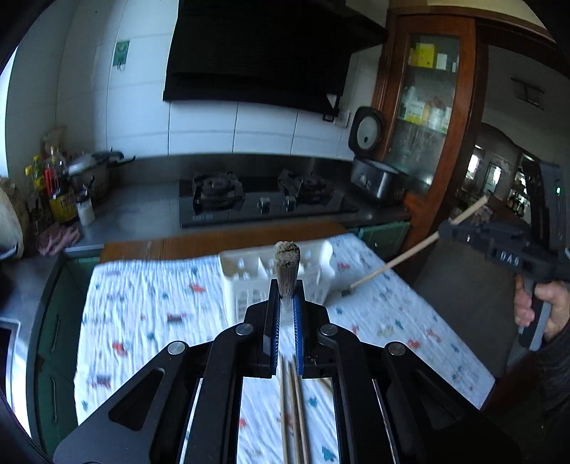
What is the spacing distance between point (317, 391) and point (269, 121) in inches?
44.11

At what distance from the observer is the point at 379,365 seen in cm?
6.3

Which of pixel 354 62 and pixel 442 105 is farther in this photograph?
pixel 354 62

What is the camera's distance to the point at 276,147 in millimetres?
1133

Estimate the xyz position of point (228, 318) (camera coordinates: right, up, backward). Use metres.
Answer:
(-0.098, -0.147, -0.339)

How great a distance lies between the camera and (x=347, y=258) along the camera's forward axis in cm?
60.6

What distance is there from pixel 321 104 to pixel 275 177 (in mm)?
477

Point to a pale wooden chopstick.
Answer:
(403, 257)

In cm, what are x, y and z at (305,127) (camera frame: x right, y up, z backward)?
(10.2, 57.5, -113.3)

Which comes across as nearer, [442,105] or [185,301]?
[185,301]

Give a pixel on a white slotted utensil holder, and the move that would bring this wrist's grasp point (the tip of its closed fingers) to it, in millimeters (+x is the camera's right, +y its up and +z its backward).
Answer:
(252,292), offset (-50, -55, -177)

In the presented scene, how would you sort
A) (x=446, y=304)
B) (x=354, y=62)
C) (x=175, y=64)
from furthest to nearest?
(x=446, y=304) > (x=354, y=62) > (x=175, y=64)

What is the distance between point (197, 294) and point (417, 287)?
150.3 centimetres

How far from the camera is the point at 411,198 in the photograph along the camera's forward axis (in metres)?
1.094

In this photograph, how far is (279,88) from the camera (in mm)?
900

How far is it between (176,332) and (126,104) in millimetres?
980

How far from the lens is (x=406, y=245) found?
1.150 m

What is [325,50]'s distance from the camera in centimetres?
81.0

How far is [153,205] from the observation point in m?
0.716
